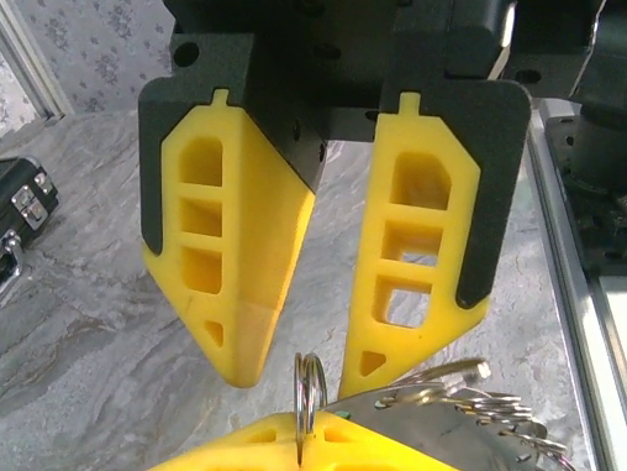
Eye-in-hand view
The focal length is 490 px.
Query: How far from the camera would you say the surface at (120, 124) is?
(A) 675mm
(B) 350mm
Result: A
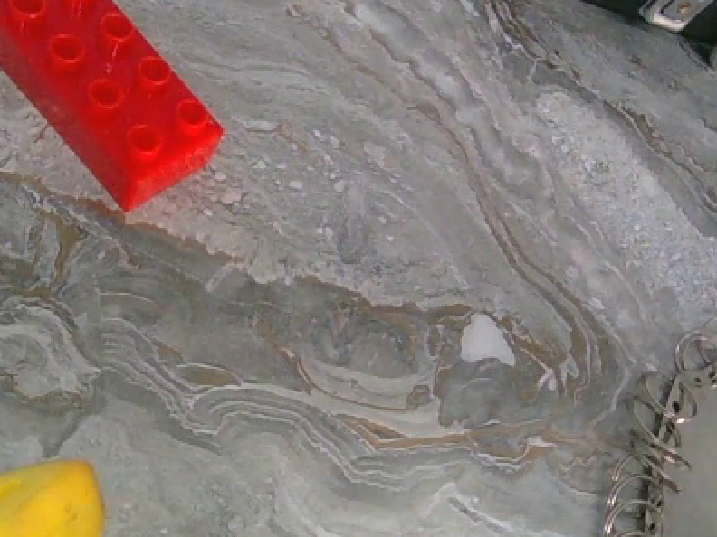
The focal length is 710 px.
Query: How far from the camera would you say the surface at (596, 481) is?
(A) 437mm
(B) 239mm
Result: B
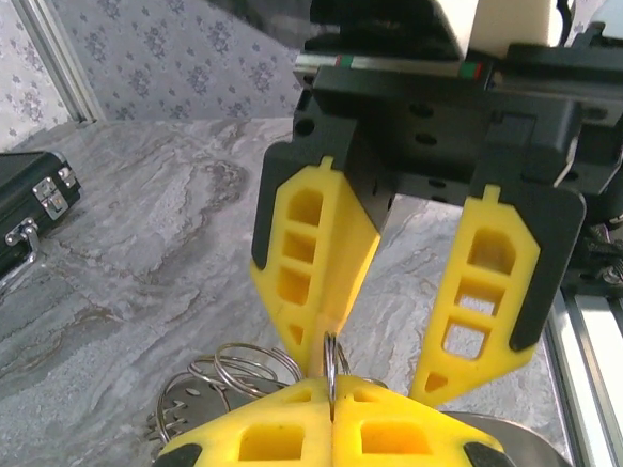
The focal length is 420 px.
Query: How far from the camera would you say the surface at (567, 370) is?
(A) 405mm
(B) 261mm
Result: B
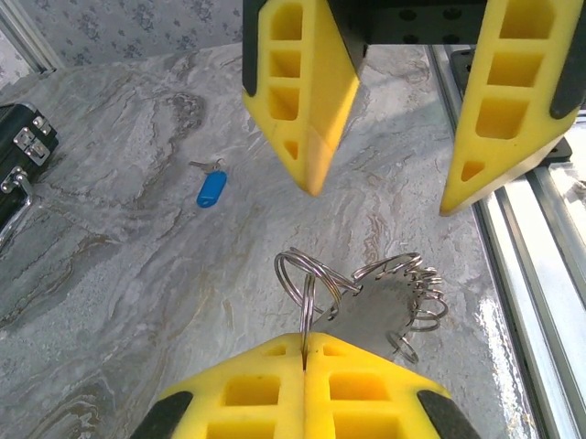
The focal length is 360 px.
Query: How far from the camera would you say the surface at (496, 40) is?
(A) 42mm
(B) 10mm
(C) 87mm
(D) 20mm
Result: C
